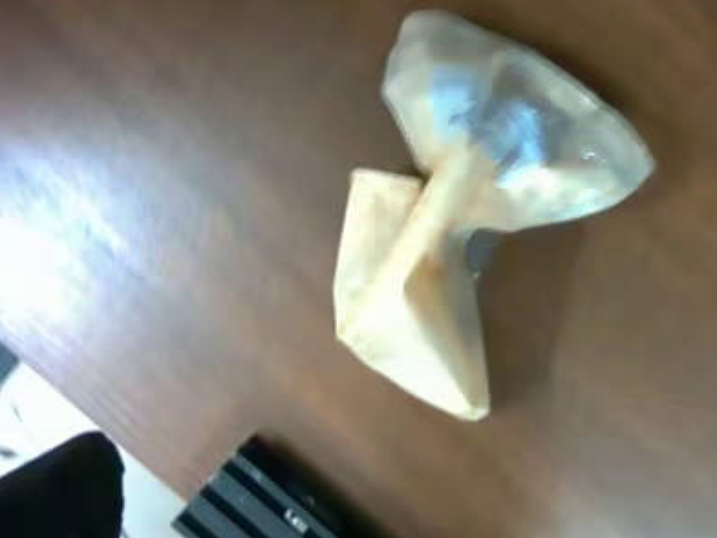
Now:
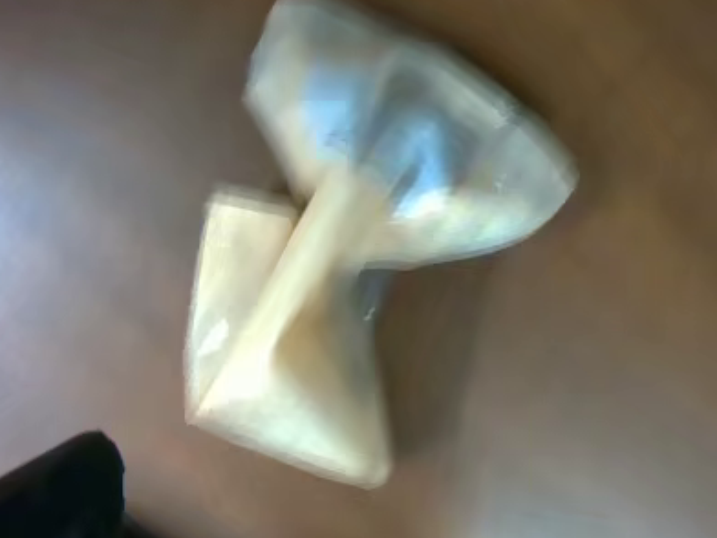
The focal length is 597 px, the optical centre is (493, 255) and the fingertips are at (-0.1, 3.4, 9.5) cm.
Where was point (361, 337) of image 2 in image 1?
[470, 291]
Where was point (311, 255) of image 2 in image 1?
[433, 216]
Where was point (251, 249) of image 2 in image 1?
[386, 210]
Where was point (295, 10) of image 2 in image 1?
[421, 22]
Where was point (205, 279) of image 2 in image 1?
[351, 231]
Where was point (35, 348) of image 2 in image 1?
[218, 292]
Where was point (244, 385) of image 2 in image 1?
[379, 316]
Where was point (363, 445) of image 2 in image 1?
[468, 380]
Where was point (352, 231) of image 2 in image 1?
[465, 198]
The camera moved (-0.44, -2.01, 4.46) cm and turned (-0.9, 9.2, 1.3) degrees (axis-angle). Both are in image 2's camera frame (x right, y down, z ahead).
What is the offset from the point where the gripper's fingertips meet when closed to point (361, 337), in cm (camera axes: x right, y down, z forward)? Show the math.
Match in image 1: (470, 291)
Lens distortion: small
Without the rotation = (470, 291) rotated by (0.9, -9.2, -1.3) degrees = (373, 284)
Shift in y = 284 - 337 = -53 px
Pixels from centre = 284 - 255 = 29 px
Depth = (focal length × move down - pixels from centre × move ahead) / shift = (597 × (-2.01) - 29 × 4.46) / (-53) = (-1199.97 - 129.34) / (-53) = -1329.31 / (-53) = 25.1 cm
Right of the camera = (x - centre x) × depth / focal length = (361 - 493) × 25.1 / 597 = -5.5 cm
Down from the camera = (y - centre y) × depth / focal length = (337 - 255) × 25.1 / 597 = 3.4 cm
From the fingertips = (right, down, depth) - fingertips = (-5.5, 3.4, 25.1) - (-0.1, 3.4, 9.5) = (-5.4, 0.0, 15.6) cm
Between the fingers? no
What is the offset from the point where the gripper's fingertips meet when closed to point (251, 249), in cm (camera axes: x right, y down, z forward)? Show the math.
Match in image 1: (386, 210)
Lens distortion: small
Without the rotation = (386, 210) rotated by (0.9, -9.2, -1.3) degrees = (282, 202)
Shift in y = 202 - 249 = -47 px
Pixels from centre = 202 - 255 = -53 px
Depth = (focal length × move down - pixels from centre × move ahead) / shift = (597 × (-2.01) - (-53) × 4.46) / (-47) = (-1199.97 - (-236.38)) / (-47) = -963.59 / (-47) = 20.5 cm
Right of the camera = (x - centre x) × depth / focal length = (251 - 493) × 20.5 / 597 = -8.3 cm
Down from the camera = (y - centre y) × depth / focal length = (249 - 255) × 20.5 / 597 = -0.2 cm
From the fingertips = (right, down, depth) - fingertips = (-8.3, -0.2, 20.5) - (-0.1, 3.4, 9.5) = (-8.2, -3.6, 11.0) cm
Between the fingers? no
